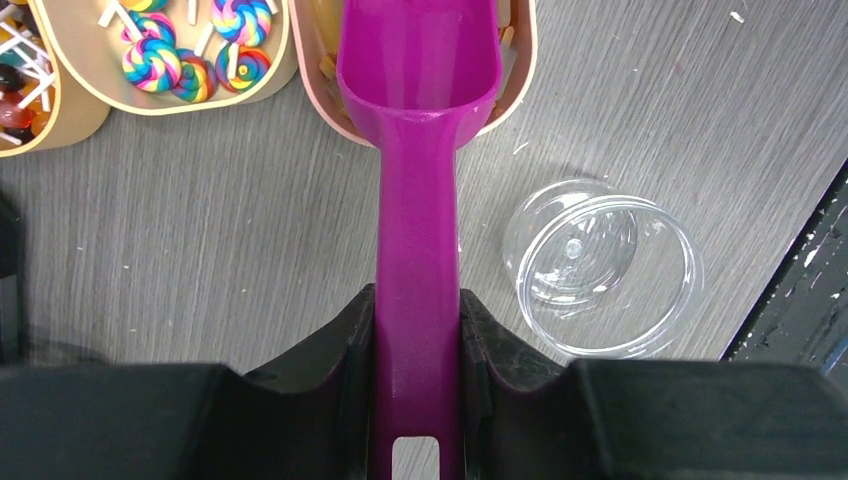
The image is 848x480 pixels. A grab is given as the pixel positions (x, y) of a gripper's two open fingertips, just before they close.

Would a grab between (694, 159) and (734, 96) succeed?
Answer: No

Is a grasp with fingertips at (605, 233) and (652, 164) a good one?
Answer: Yes

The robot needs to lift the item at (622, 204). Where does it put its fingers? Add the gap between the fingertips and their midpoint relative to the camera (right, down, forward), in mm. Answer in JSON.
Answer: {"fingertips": [[623, 240], [662, 186]], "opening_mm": 34, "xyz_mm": [115, -15, 227]}

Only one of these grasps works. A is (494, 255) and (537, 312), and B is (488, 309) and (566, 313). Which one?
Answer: B

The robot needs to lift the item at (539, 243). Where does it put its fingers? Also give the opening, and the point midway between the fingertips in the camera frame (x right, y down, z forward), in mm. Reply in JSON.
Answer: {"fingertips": [[487, 277], [544, 280]], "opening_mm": 34, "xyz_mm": [54, 21, 252]}

